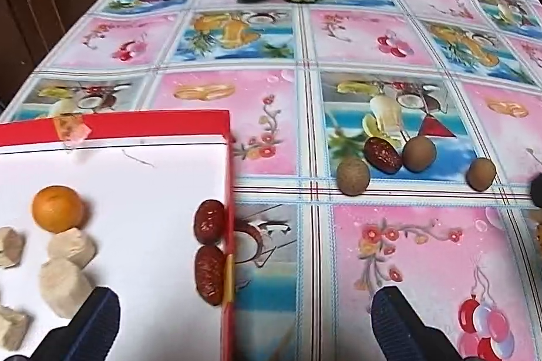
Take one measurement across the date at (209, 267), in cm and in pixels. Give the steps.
Real span ≈ 2.9 cm
Edge pixels: (208, 302), (210, 245)
Span in pixels = √((210 - 208)² + (302 - 245)²) = 57 px
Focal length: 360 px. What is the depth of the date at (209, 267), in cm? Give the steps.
Depth = focal length · real span / span in pixels = 360 · 2.9 / 57 = 18.3 cm
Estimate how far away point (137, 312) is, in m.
0.174
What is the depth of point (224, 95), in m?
0.291
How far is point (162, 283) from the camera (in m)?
0.185
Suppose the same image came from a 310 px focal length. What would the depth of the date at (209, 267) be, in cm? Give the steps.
Depth = focal length · real span / span in pixels = 310 · 2.9 / 57 = 15.8 cm
